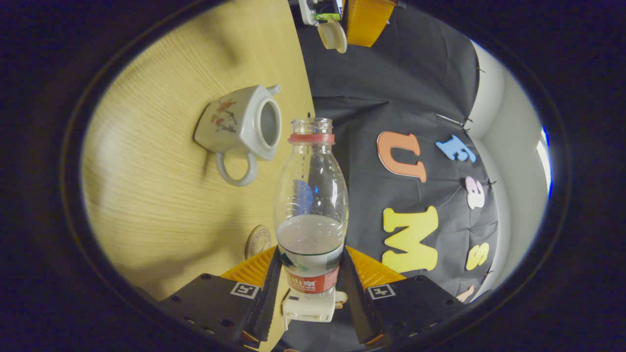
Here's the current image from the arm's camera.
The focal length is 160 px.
What depth would a depth sensor at the camera report for point (x=338, y=101)? (in millimetres) Leave out the unit. Answer: 639
Which one's further back, point (x=421, y=171) or point (x=404, y=266)? Answer: point (x=421, y=171)
Estimate how far from the lens point (x=339, y=96) is. (in millimetres) Leave out the unit. Answer: 640
How far off is point (x=404, y=266) from point (x=338, y=101)? (in millimetres) Leave out the unit. Answer: 854
Check whether the distance from the camera to point (x=306, y=134) is below 200mm. True or false? Answer: true
Figure out whether point (x=347, y=253) or point (x=225, y=275) is nearer the camera. Answer: point (x=225, y=275)
How far are point (x=347, y=253) and point (x=339, y=96) from each other? (in millimetres) Leave out the unit. Answer: 780
